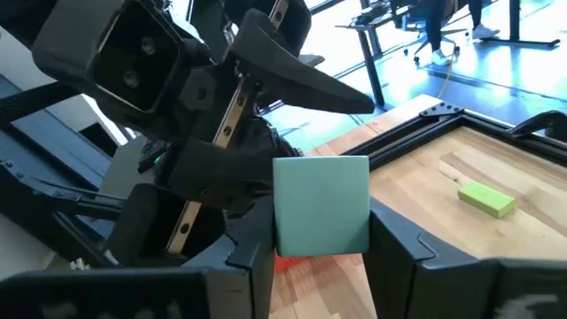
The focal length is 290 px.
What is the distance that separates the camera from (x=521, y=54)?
8.238ft

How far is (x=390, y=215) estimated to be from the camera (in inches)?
3.46

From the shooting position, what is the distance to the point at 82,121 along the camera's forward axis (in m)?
2.575

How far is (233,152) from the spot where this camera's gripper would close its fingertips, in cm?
5.7

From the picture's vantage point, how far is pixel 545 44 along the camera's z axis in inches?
98.21

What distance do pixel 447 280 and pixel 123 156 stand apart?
4.316 feet

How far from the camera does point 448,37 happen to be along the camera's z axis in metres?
3.099

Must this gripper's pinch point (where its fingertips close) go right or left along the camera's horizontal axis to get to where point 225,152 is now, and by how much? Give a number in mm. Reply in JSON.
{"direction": "left", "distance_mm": 42}

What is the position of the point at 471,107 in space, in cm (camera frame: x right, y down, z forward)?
(137.6, -40.1, 215.6)

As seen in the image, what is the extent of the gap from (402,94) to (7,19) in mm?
2915

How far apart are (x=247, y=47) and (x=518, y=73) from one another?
291.7cm

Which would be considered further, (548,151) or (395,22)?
(395,22)

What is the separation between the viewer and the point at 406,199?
457 mm

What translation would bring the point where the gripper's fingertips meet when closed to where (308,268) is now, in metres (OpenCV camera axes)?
(0.018, 0.140, 0.313)

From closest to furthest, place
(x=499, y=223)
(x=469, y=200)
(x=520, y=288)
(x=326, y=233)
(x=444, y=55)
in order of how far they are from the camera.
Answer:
(x=520, y=288) → (x=326, y=233) → (x=499, y=223) → (x=469, y=200) → (x=444, y=55)

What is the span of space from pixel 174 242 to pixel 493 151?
51.2 centimetres

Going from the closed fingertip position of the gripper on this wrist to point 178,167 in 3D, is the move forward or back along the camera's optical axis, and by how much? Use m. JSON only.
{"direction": "forward", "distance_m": 0.025}

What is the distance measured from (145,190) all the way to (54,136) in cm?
261.3

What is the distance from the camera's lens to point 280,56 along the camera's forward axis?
0.482ft

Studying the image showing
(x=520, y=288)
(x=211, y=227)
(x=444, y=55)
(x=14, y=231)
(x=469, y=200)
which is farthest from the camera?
(x=444, y=55)

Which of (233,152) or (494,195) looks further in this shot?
(494,195)

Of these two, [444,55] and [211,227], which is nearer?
[211,227]

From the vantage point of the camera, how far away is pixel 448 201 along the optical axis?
1.383 feet

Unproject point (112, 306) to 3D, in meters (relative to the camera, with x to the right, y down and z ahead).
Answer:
(-0.023, 0.019, 0.037)

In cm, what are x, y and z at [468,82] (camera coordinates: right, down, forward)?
(155.3, -67.7, 248.1)

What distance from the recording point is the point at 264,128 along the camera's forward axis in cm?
18.8

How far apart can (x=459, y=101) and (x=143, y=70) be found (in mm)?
2620
